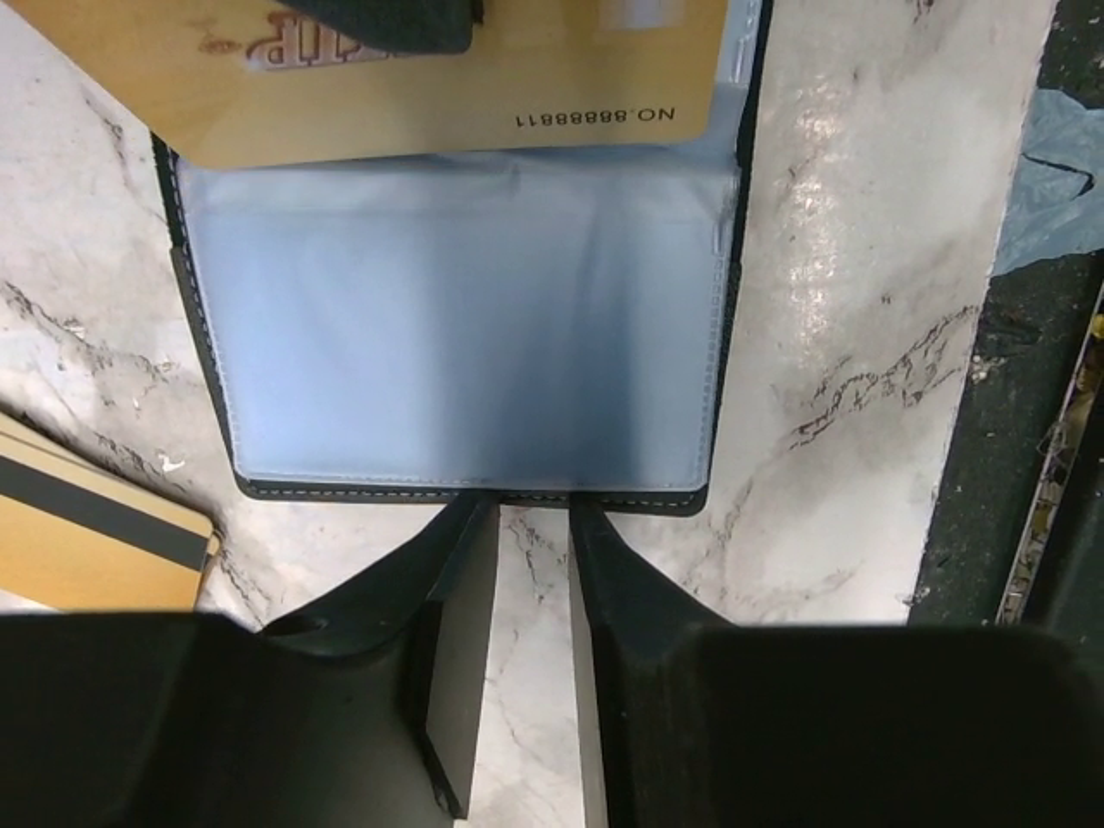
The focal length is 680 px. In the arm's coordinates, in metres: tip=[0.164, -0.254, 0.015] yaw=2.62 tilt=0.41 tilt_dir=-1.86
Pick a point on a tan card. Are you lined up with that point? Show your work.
Tan card: pixel (247, 85)
Where the gripper would land: (527, 507)
Gap right in the image: about -0.032 m
Gap up in the image: about 0.084 m
Image right, in the arm's axes = (cos(yaw), sin(yaw)) = (cos(2.62), sin(2.62)) = (-0.867, 0.498)
Image up, in the arm's axes = (-sin(yaw), cos(yaw)) = (-0.498, -0.867)
Move = gap right * image right + gap up * image up = -0.032 * (-0.867, 0.498) + 0.084 * (-0.498, -0.867) = (-0.014, -0.089) m
Target = tip + move = (0.164, -0.254) + (-0.014, -0.089) = (0.150, -0.343) m
Distance to move = sqrt((-0.014)^2 + (-0.089)^2) = 0.090 m
Lined up (within 0.02 m)? 0.090 >= 0.02, so no
